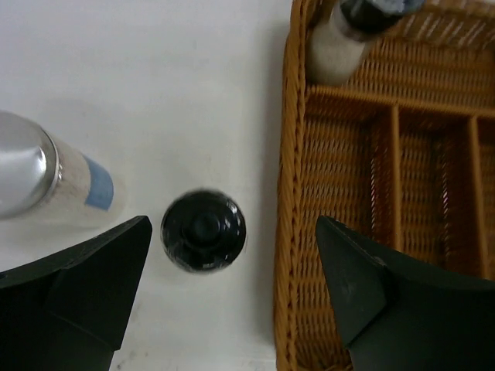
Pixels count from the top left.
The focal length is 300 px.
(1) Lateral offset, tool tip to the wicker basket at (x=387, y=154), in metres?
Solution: right 0.147
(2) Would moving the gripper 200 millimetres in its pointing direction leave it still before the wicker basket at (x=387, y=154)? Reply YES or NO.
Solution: NO
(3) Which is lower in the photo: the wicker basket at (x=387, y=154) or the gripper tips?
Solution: the gripper tips
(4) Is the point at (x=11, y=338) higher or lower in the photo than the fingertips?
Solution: lower
